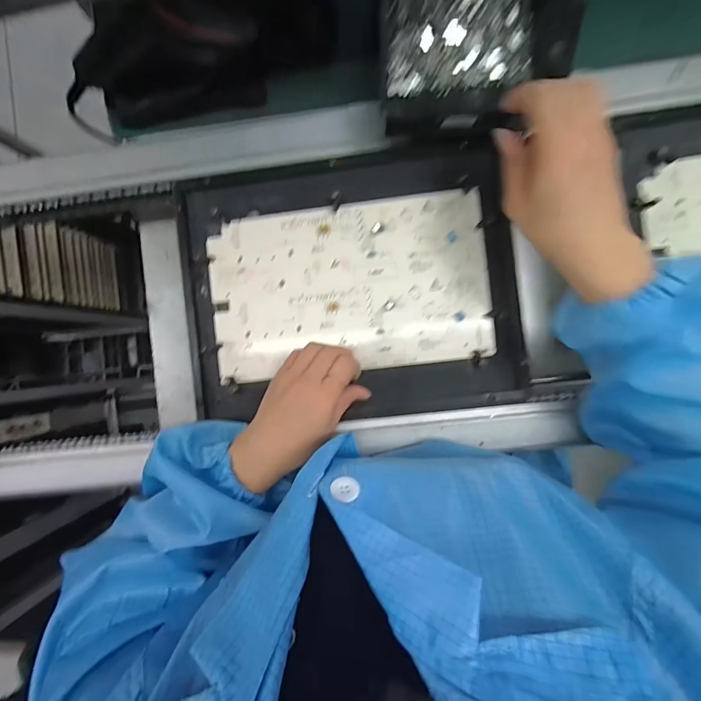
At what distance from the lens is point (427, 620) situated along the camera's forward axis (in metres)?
0.178

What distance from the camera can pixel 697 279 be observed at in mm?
243

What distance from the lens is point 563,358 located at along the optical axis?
0.452 metres

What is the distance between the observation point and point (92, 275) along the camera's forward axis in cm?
86.7

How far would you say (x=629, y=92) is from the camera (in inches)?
15.14

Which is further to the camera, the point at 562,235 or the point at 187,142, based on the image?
the point at 187,142

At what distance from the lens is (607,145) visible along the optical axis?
0.853 feet

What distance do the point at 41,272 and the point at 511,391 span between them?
86.5 cm

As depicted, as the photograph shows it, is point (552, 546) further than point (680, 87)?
No

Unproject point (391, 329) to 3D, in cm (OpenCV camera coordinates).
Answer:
(4.4, -2.3, 39.2)

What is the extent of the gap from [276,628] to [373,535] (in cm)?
6.8

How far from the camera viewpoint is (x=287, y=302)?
0.400 meters

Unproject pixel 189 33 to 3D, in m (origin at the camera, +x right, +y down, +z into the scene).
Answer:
(-0.133, -0.263, 0.309)

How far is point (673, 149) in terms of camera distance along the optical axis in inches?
14.24

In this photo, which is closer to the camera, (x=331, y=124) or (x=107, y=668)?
(x=107, y=668)

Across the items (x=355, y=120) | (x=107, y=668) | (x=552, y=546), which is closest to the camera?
(x=552, y=546)

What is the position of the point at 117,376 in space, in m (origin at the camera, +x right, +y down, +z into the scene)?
(-0.622, 0.069, 0.994)

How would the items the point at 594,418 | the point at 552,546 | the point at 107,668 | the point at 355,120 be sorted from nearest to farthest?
the point at 552,546 → the point at 107,668 → the point at 594,418 → the point at 355,120

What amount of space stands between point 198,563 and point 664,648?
31.3 cm

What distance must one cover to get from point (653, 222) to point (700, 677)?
376 millimetres

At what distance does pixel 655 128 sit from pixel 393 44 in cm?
26.6

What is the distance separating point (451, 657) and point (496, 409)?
255 mm

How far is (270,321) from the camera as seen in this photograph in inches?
15.85
